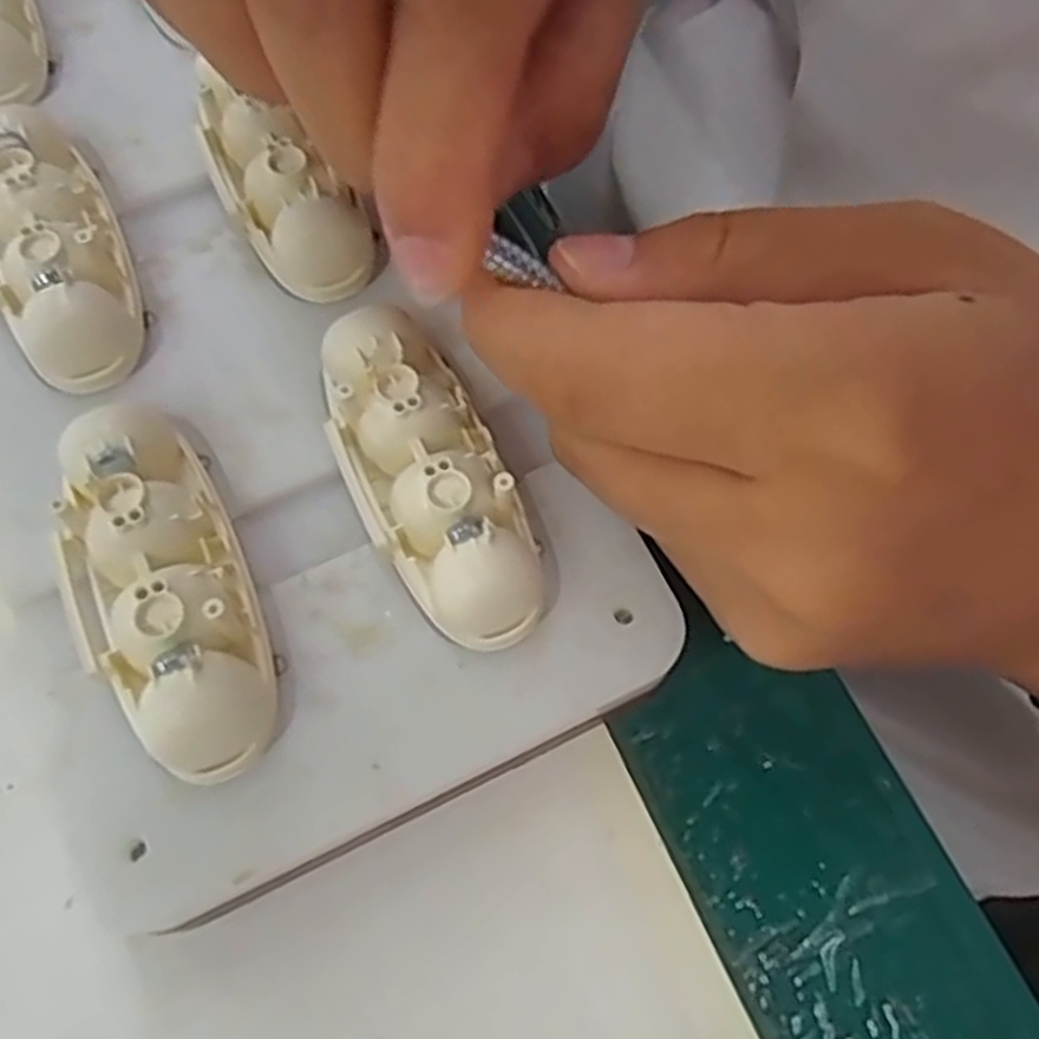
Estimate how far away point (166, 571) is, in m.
0.14
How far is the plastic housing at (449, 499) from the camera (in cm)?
15.5
